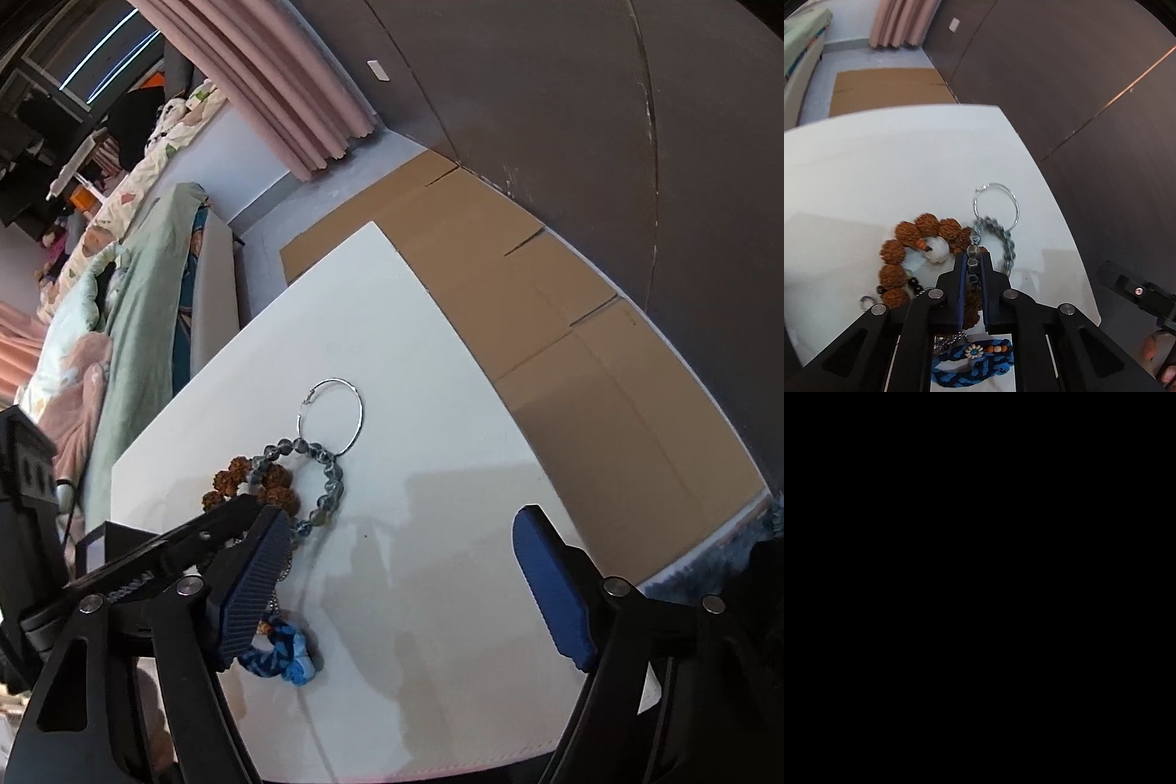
What's the distance to the white table seen at (865, 169) from the camera position? Roughly is fine. Say it as you would aloud. fourteen centimetres
What's the z-distance of the spot at pixel (972, 68) from the camera? Roughly is fine. Say it as you would aloud. seventy-seven centimetres
How much distance separates the camera from the spot at pixel (870, 159)? Roughly is fine. Say it as you would aloud. fifteen centimetres
I want to know how far the spot at pixel (1069, 160) is from the camera. Roughly is fine. Say it as you would aloud. fifty-three centimetres
is the camera less than 18 centimetres away from the spot at pixel (853, 254)
Write 1 for yes and 0 for no. 1
